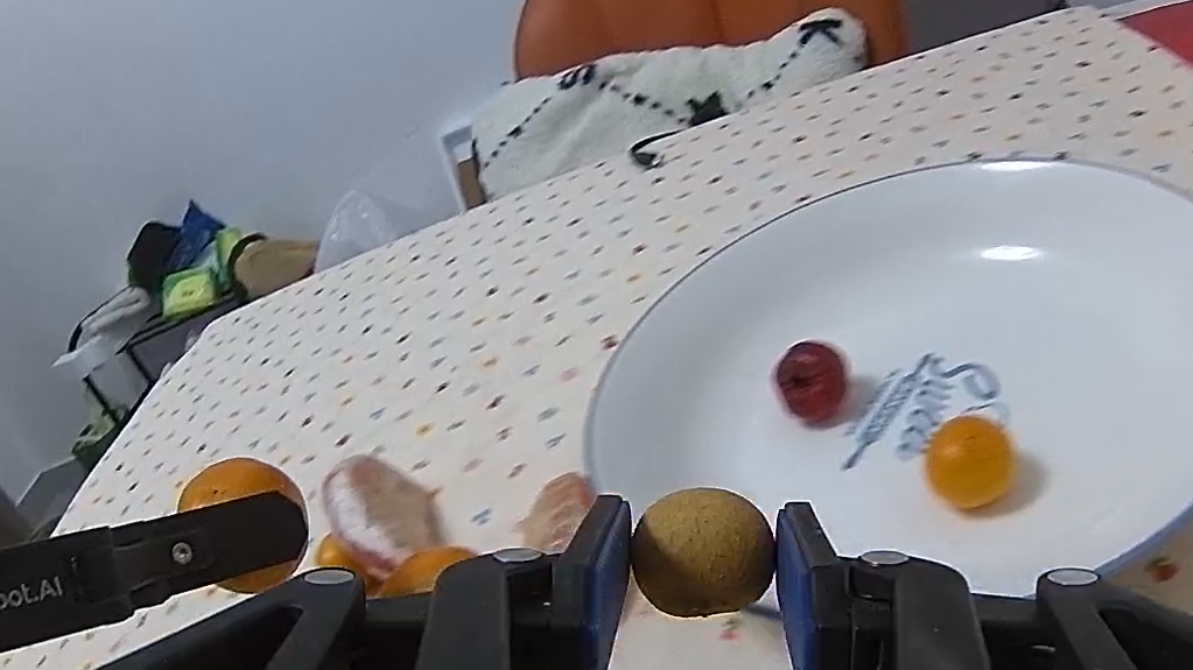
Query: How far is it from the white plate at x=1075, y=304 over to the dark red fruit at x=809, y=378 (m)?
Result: Looks like 0.092 m.
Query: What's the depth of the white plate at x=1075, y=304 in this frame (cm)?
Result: Around 27.0 cm.
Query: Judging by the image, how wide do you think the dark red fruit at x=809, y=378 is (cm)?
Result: About 2.2 cm, judging by the image.
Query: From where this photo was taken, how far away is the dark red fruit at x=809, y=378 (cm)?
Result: The depth is 27.0 cm.
